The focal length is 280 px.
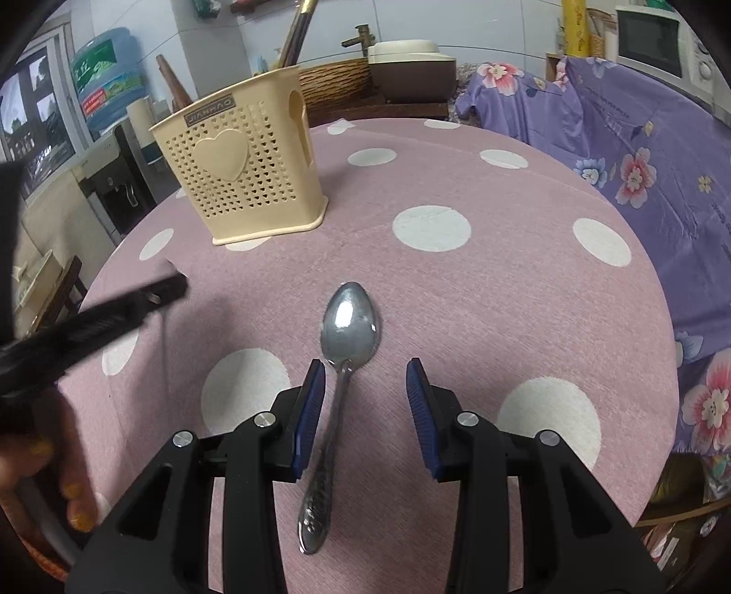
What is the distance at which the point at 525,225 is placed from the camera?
0.736 ft

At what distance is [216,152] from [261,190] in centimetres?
5.7

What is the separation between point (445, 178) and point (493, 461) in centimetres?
30.2

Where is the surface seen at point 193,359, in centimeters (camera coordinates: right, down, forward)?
(-13.3, 4.9, 18.4)

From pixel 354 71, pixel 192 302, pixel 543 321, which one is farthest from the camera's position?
pixel 354 71

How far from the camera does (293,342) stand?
181 millimetres

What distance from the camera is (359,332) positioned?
0.529 feet

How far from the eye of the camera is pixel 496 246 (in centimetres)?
21.2

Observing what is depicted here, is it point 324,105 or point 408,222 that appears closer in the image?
point 408,222

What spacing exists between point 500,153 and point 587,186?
137mm

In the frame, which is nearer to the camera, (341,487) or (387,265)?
(341,487)

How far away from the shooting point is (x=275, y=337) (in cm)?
18.6

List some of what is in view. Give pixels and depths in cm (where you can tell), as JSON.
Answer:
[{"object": "metal spoon", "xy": [349, 320], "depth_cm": 16.2}, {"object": "purple floral cloth", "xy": [640, 160]}, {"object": "microwave", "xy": [653, 36]}]

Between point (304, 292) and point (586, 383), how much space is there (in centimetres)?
20.7

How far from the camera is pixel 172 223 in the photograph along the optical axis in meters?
0.363

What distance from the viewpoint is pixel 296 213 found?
253 millimetres

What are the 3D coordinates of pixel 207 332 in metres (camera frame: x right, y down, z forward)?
(-0.127, 0.030, 0.199)

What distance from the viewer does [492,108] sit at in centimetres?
54.0
